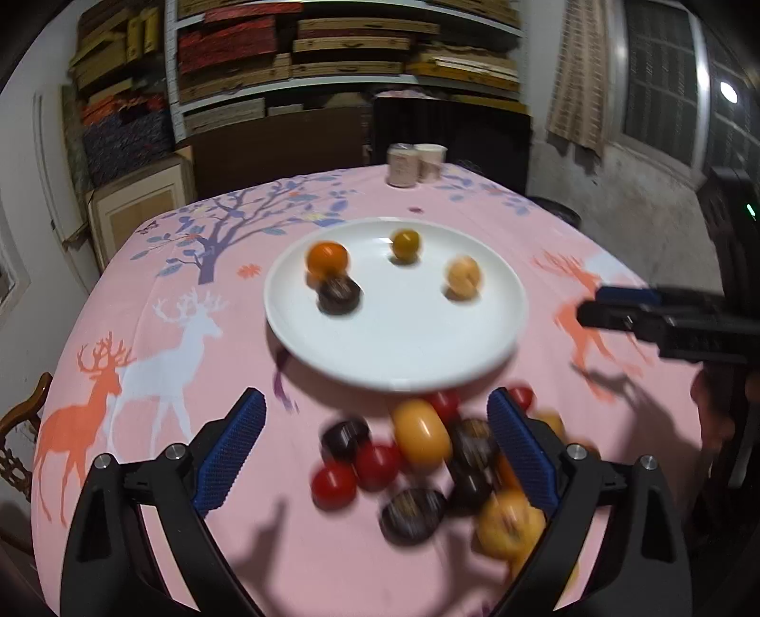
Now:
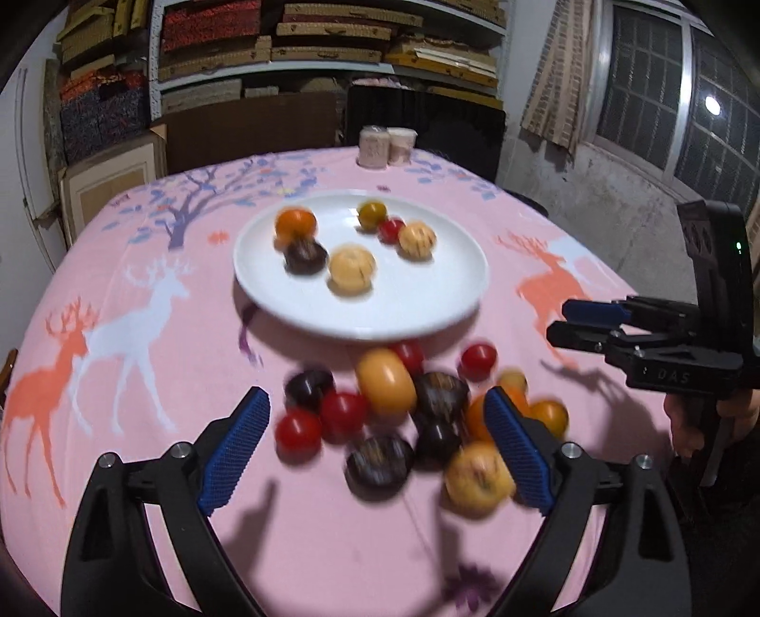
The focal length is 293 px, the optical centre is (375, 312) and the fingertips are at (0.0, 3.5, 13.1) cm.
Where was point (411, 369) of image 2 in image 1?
[447, 419]
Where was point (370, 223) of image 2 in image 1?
[404, 253]
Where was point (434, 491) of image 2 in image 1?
[466, 542]
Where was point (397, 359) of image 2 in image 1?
[432, 410]
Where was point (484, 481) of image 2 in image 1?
[513, 530]
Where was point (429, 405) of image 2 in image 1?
[463, 454]
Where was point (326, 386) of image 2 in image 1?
[362, 438]
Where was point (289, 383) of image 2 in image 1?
[325, 433]
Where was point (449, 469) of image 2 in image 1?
[480, 518]
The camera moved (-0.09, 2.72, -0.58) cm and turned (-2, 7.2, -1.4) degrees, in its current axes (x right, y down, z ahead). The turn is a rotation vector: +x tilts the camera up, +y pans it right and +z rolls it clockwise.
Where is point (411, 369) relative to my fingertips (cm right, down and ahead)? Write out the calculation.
In image 1: (447, 419)
Lens distortion: too large to triangulate
Depth by eye ≈ 20.3 cm
Right of the camera = (x - centre x) · depth / focal length = (411 - 375) · 20.3 / 293 = 2.5 cm
Down from the camera = (y - centre y) · depth / focal length = (369 - 312) · 20.3 / 293 = 3.9 cm
Offset = (right, down, depth) - fingertips = (2.5, 3.9, 20.3) - (0.0, 3.5, 13.1) = (2.5, 0.4, 7.2) cm
Between the fingers? no
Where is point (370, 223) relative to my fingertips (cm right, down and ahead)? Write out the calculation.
In image 1: (404, 253)
Lens distortion: too large to triangulate
Depth by eye ≈ 33.8 cm
Right of the camera ≈ -0.6 cm
Down from the camera ≈ -10.7 cm
Offset = (right, down, depth) - fingertips = (-0.6, -10.7, 33.8) - (0.0, 3.5, 13.1) = (-0.6, -14.2, 20.7) cm
Between the fingers? no
